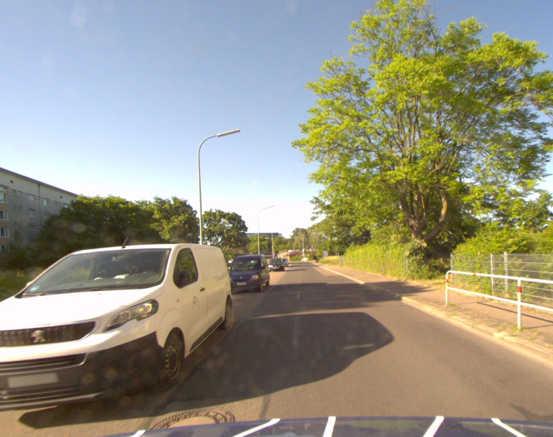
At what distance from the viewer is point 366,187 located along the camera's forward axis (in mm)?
15487

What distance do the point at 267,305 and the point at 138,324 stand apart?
757 cm

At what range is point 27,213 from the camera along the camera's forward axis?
62.4m

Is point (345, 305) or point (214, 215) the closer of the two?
point (345, 305)

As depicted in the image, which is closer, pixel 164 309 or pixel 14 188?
pixel 164 309

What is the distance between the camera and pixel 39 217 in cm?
6515

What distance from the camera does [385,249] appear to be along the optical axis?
19.3 metres

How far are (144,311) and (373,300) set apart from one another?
362 inches

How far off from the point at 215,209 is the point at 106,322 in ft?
261

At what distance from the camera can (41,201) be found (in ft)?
218

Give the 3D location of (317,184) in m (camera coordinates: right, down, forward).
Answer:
(2.71, -2.07, 20.19)

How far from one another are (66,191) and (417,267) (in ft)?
250

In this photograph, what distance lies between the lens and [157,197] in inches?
2223

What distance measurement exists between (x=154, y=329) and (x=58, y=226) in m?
52.3

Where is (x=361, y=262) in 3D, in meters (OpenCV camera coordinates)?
(7.80, 3.96, 27.71)

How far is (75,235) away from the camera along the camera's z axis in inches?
1906

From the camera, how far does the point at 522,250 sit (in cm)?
865

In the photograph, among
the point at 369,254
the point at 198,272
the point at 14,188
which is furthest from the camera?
the point at 14,188

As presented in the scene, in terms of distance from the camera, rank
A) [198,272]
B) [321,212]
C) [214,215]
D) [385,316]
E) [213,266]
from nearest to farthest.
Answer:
[198,272]
[213,266]
[385,316]
[321,212]
[214,215]

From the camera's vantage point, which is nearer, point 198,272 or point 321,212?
point 198,272

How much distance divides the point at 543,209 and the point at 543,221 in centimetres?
176

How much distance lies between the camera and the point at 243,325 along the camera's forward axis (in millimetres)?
8008

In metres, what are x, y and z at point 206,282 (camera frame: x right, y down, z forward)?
(-1.21, 1.18, 6.05)
